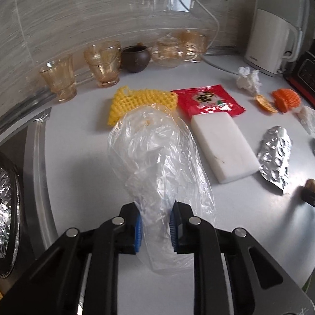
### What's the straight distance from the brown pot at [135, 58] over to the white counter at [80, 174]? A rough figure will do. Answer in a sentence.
I get 26 centimeters.

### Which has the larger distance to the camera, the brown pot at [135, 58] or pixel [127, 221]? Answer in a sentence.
The brown pot at [135, 58], it's more distant.

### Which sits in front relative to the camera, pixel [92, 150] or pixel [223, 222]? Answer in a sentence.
Pixel [223, 222] sits closer.

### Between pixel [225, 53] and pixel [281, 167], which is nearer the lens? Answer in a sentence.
Pixel [281, 167] is closest.

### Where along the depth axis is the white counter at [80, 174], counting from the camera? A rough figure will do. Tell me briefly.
17 centimeters or so.

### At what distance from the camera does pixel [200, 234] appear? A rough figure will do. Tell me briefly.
Close to 7 centimeters.

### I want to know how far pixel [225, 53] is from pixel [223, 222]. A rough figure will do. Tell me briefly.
About 57 centimeters apart.

